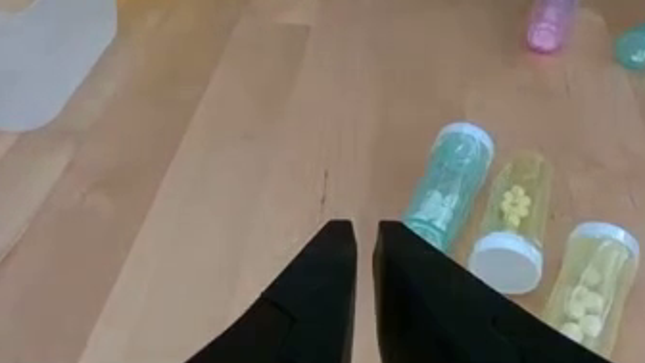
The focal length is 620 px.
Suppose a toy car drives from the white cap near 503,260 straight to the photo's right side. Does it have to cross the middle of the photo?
no
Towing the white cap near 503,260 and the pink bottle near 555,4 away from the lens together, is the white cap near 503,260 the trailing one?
yes
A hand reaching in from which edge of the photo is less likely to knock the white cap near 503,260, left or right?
left
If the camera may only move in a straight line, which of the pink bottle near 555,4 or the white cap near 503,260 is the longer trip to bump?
the pink bottle
